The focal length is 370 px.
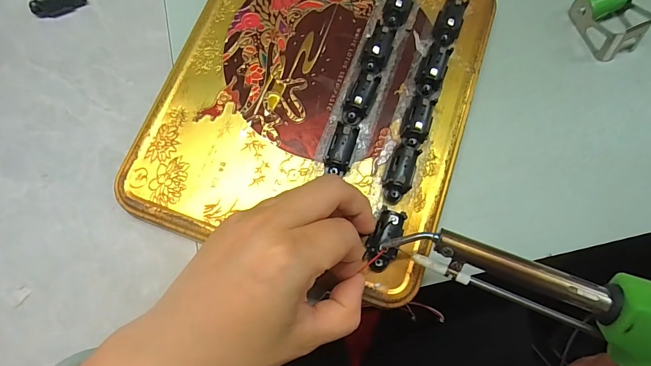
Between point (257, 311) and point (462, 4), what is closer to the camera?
point (257, 311)

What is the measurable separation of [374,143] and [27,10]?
0.259m

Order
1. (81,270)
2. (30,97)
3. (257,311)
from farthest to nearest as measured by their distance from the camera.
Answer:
(30,97) → (81,270) → (257,311)

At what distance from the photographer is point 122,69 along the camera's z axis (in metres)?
0.253

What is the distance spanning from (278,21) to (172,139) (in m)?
0.107

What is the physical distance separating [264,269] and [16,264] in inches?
7.08

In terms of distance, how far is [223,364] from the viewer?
0.150m

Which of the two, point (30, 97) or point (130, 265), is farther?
point (30, 97)

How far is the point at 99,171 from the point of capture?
236 mm

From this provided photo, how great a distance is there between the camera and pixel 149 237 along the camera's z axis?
22.8 cm

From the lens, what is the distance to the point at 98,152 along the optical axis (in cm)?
23.8

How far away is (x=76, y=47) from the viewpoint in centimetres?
25.5

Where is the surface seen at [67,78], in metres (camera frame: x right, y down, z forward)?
(-0.175, -0.071, 0.249)

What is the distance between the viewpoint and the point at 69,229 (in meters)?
0.227

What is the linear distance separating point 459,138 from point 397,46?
0.247 ft

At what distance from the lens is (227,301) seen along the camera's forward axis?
147mm

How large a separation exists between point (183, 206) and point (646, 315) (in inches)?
9.18

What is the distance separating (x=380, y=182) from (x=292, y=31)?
0.389 ft

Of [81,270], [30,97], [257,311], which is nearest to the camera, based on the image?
[257,311]

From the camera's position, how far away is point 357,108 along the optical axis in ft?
0.744

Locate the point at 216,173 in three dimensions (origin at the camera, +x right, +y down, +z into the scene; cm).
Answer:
(-6.7, -0.6, 22.6)

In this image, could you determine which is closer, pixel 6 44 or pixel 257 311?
pixel 257 311

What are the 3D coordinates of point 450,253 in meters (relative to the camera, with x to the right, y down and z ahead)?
(0.062, 0.035, 0.183)
